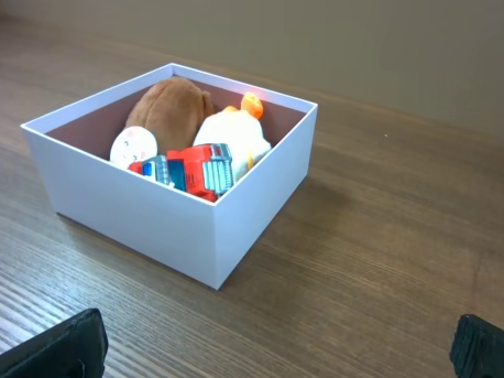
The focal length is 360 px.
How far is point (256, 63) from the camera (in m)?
0.651
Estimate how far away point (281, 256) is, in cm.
32.6
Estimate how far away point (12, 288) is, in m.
0.274
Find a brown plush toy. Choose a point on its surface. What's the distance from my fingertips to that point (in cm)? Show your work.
Where the fingertips would meet: at (285, 328), depth ≈ 9.5 cm
Brown plush toy: at (173, 108), depth ≈ 34.9 cm
Ahead = object depth - fingertip depth = 34.9 - 9.5 = 25.4 cm
Right of the fingertips ≈ -11.0 cm
Down from the fingertips ≈ -12.1 cm
Straight-line distance = sqrt(ahead^2 + right^2 + down^2) = sqrt(25.4^2 + (-11.0)^2 + (-12.1)^2) = 30.2 cm
